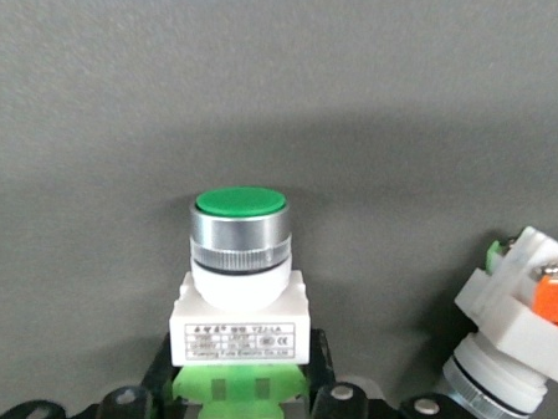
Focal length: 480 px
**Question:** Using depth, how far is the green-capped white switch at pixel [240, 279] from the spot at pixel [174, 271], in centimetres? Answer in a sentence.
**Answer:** A straight line from the green-capped white switch at pixel [240, 279] to the spot at pixel [174, 271] would be 3.5 cm long.

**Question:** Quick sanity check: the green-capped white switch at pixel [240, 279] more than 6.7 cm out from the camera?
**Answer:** yes

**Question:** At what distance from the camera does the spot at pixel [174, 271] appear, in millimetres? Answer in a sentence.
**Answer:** The range from the camera to the spot at pixel [174, 271] is 154 mm.

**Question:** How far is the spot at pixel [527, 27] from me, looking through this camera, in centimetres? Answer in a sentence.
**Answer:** In this image, the depth of the spot at pixel [527, 27] is roughly 14.0 cm.

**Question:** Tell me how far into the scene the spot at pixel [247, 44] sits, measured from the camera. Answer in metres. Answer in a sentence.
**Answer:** Measured from the camera, the spot at pixel [247, 44] is 0.136 m away.

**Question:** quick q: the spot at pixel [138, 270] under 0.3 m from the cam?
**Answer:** yes

